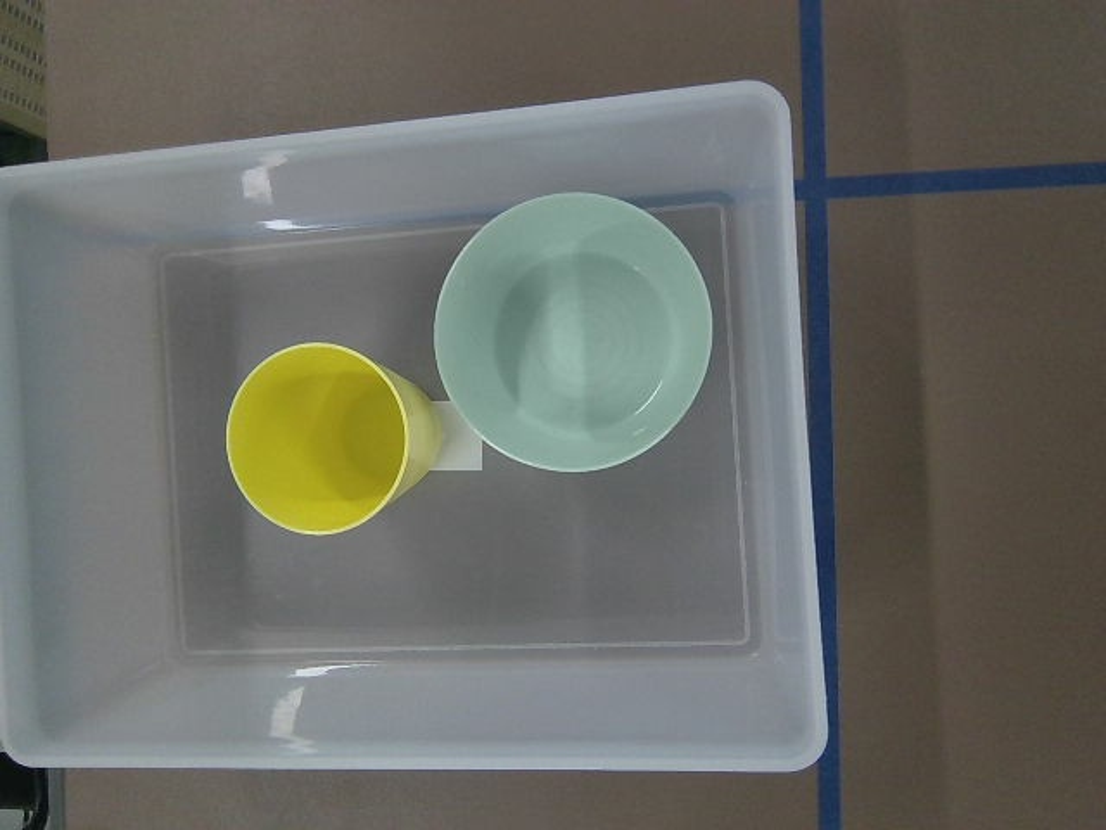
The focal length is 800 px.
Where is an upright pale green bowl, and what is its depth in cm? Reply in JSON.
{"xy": [574, 331], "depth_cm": 38.5}
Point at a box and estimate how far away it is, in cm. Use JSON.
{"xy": [788, 433], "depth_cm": 29.5}
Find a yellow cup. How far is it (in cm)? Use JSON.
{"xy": [320, 440], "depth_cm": 38.1}
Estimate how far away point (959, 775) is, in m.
0.364
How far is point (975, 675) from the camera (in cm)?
36.3
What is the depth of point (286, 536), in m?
0.409
